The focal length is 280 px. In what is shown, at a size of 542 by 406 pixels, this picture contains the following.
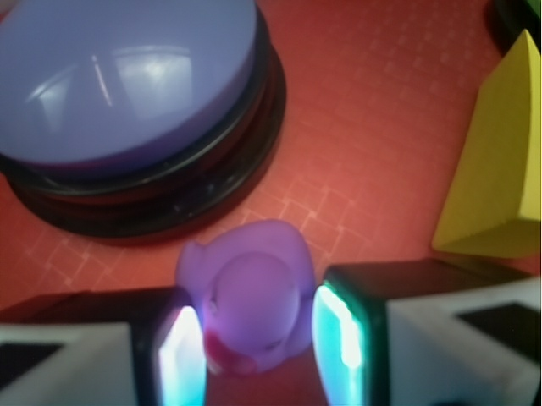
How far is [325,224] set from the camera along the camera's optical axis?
77 mm

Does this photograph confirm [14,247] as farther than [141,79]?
Yes

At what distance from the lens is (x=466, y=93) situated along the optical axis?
0.09 meters

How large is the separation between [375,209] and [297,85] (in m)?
0.05

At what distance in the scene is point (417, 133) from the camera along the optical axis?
0.282ft

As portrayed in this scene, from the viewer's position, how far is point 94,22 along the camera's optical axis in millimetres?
54

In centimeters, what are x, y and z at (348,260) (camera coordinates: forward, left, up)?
(7.4, -2.4, -1.4)

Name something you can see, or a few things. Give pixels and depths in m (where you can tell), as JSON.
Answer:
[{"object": "tiny purple rubber duck", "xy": [252, 307]}, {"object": "purple button", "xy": [128, 80], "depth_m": 0.051}]

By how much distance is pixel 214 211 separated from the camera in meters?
0.07

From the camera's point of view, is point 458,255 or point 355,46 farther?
point 355,46

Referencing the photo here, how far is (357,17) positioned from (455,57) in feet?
0.13

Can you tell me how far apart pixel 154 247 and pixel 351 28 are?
4.08 inches

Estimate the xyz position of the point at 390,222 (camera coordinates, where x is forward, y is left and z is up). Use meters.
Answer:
(0.077, -0.037, -0.004)

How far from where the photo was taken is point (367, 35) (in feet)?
0.33

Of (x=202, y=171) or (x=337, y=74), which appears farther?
(x=337, y=74)

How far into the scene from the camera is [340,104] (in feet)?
0.29

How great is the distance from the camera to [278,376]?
0.07 meters
